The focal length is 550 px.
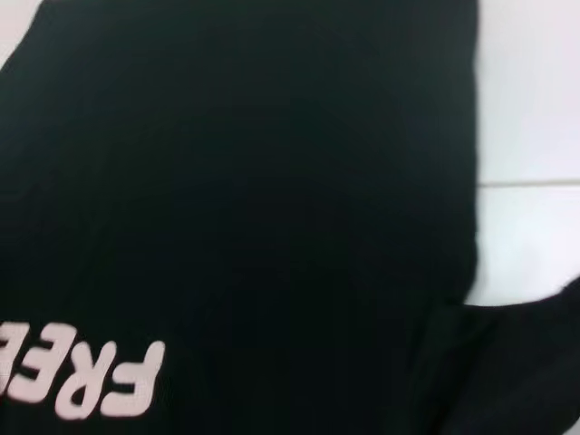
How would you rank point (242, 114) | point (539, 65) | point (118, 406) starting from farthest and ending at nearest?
1. point (242, 114)
2. point (539, 65)
3. point (118, 406)

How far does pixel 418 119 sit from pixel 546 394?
0.209m

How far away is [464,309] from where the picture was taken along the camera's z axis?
11.61 inches

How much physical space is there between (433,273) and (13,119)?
0.481 metres

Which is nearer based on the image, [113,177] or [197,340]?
[197,340]

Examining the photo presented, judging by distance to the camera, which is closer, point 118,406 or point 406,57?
point 118,406

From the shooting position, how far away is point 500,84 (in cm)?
39.2

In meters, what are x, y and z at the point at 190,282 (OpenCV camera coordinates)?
(-0.072, 0.043, 0.375)

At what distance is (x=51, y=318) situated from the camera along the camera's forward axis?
398 mm

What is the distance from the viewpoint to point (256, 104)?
0.469 meters

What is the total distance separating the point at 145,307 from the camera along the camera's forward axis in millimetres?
376

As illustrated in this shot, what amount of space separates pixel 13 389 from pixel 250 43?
35.5cm

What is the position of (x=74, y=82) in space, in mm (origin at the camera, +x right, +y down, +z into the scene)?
(-236, -146, 592)

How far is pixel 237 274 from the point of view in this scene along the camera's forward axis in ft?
1.197

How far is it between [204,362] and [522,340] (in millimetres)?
179

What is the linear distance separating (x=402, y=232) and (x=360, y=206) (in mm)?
38

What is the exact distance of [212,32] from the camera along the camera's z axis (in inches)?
22.18

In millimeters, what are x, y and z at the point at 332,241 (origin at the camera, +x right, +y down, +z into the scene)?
(24, 15, 356)

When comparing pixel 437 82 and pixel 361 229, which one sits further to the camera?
pixel 437 82

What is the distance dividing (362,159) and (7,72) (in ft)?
1.589

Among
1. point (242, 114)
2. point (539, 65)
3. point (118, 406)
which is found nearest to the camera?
point (118, 406)

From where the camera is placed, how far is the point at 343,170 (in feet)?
1.280

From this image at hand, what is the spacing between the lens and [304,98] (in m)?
0.453
